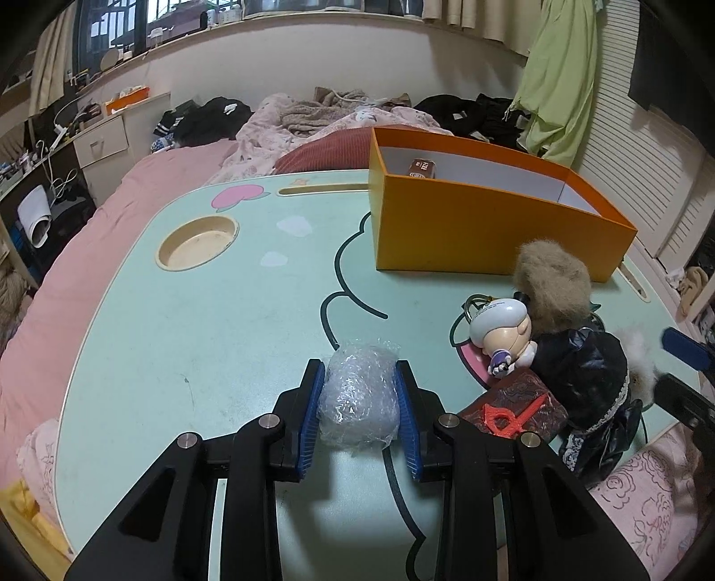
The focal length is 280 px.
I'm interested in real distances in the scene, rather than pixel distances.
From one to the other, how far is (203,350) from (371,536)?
0.125 m

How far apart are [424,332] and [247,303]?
0.106 metres

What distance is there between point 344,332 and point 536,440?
10.8 centimetres

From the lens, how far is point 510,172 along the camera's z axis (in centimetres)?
22.9

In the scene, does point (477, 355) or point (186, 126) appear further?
point (186, 126)

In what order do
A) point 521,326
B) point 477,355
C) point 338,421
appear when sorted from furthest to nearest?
point 477,355, point 521,326, point 338,421

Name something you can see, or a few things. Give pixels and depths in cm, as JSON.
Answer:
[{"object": "bubble-wrap wad", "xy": [359, 395], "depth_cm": 9.0}, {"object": "orange box", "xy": [483, 237], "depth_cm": 15.1}]

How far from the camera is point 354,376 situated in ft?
0.311

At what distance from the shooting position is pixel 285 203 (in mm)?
241

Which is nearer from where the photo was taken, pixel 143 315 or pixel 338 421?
pixel 338 421

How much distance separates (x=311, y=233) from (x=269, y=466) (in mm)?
176

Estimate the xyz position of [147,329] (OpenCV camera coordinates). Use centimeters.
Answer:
(-13.4, 1.9, 13.9)

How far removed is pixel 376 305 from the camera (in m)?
0.162

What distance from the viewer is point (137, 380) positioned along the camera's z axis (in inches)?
4.53

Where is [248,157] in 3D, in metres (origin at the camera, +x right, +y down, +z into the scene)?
(-0.304, -0.403, 0.666)

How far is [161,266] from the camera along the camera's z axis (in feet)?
0.586

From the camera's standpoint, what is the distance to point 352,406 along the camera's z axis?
0.291 feet

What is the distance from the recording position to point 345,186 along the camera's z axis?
0.269 metres
